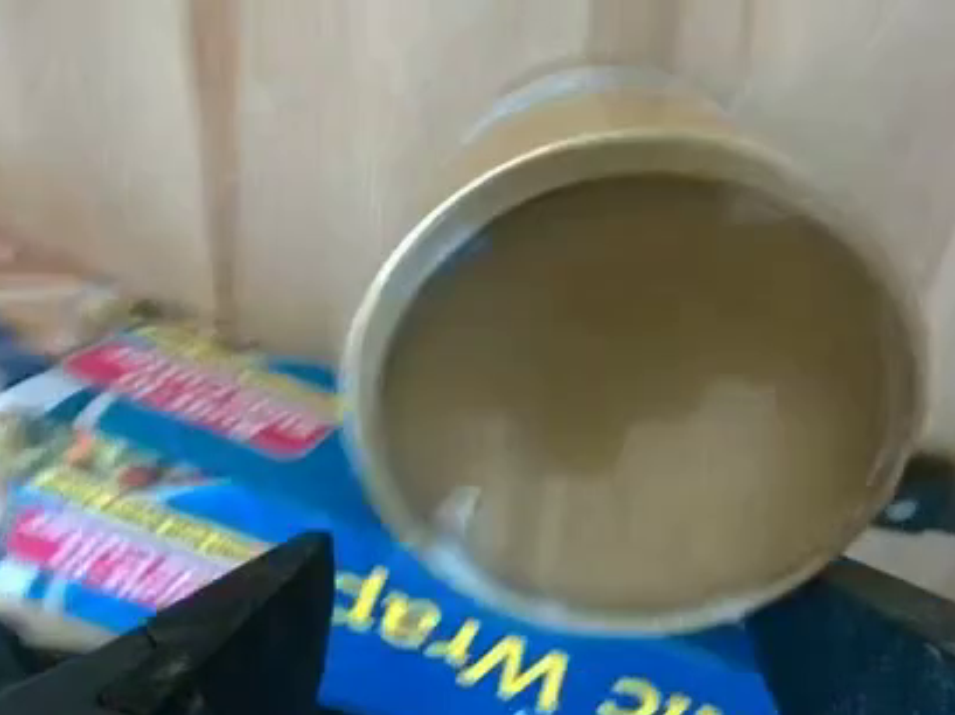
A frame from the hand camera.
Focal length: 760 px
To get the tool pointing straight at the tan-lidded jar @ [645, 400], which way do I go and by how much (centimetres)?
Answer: 1.0 centimetres to the right, then 3.0 centimetres up
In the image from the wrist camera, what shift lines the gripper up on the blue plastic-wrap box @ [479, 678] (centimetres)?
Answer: 0.6 centimetres to the left, then 5.9 centimetres down
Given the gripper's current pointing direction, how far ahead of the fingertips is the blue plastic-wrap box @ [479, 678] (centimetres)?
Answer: 4.8 centimetres
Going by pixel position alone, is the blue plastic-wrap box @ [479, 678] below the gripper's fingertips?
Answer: yes
